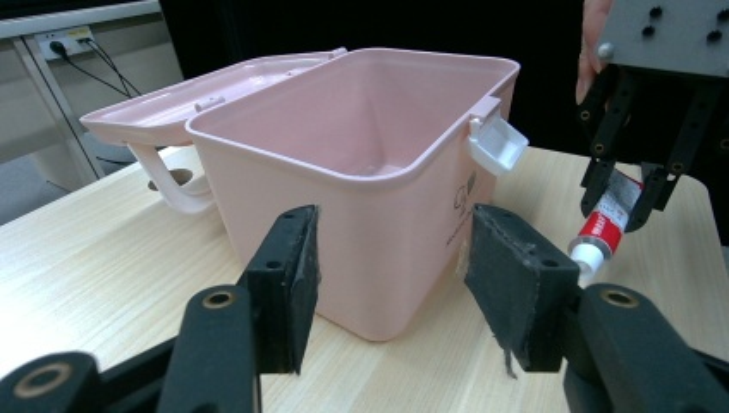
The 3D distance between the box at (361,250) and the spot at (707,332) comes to 234 millimeters.
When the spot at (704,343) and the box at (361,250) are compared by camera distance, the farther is the spot at (704,343).
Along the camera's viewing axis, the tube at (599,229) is 209 millimeters out.
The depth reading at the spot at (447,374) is 222 millimeters.
